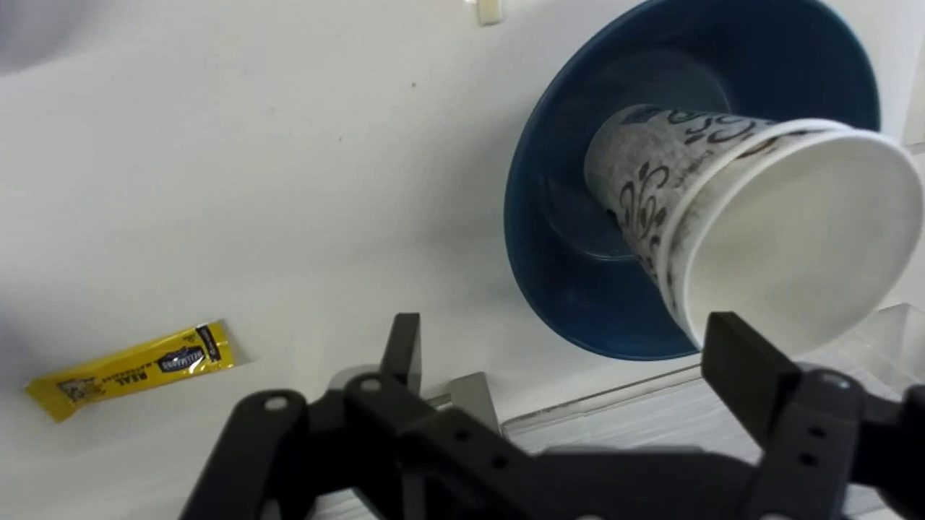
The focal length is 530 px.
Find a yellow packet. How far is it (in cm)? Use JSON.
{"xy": [191, 352], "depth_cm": 30.0}
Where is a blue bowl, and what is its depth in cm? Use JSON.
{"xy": [759, 58], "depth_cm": 24.6}
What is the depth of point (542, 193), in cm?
28.8
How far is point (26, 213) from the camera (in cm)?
25.6
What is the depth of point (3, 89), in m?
0.231
